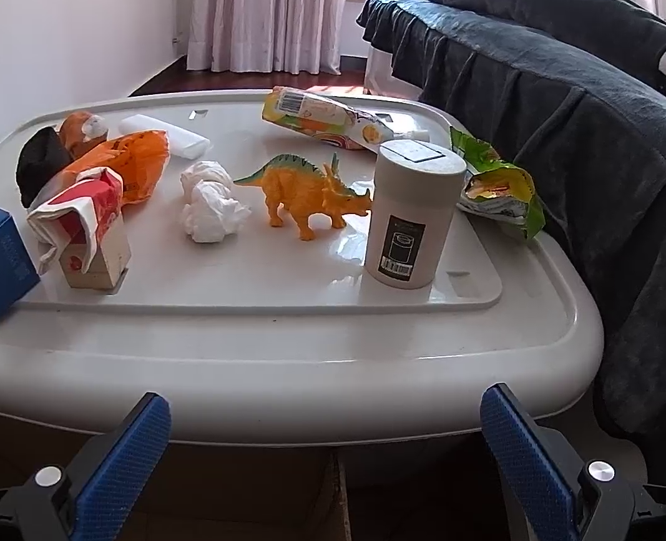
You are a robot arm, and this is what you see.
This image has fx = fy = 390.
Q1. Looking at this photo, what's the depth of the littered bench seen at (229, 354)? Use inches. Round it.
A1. The littered bench seen at (229, 354) lies at roughly 7 in from the camera.

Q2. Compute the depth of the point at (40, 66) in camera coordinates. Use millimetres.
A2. The point at (40, 66) has a depth from the camera of 669 mm.

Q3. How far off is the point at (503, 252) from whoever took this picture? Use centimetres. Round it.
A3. The camera sees the point at (503, 252) at a depth of 27 cm.

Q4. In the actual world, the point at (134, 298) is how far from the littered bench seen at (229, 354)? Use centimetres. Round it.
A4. The 3D distance between the point at (134, 298) and the littered bench seen at (229, 354) comes to 7 cm.

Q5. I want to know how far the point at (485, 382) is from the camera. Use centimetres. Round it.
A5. In this image, the depth of the point at (485, 382) is roughly 18 cm.

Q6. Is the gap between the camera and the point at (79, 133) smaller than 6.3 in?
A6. no

